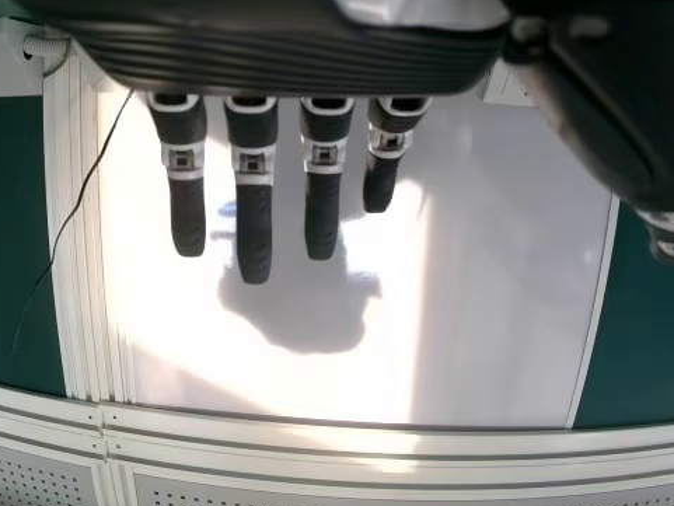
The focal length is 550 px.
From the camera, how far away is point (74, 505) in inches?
30.14

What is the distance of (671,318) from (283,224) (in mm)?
525

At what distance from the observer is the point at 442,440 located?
69.9 centimetres

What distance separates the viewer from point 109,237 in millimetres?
640

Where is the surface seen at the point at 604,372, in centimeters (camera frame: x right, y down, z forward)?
(35.6, 16.3, 67.7)

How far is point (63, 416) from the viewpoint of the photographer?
713 millimetres

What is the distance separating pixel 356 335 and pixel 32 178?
1.487ft

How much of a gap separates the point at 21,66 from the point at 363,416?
2.000ft

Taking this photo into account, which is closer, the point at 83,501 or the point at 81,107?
the point at 81,107

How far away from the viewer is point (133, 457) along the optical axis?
0.725 m

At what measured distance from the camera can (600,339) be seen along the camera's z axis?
2.178 ft

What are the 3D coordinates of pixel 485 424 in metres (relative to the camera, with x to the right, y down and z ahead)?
(0.197, 0.228, 0.698)

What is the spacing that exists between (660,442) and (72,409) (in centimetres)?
85.0

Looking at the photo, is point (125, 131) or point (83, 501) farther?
point (83, 501)

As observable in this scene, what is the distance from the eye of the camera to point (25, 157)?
62.0cm

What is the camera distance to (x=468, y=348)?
0.664 metres

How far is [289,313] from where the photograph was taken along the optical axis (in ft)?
2.155

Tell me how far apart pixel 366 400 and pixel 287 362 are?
11.1cm

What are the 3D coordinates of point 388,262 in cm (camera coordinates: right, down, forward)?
(6.0, 1.1, 63.5)

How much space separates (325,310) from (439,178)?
20.3 centimetres
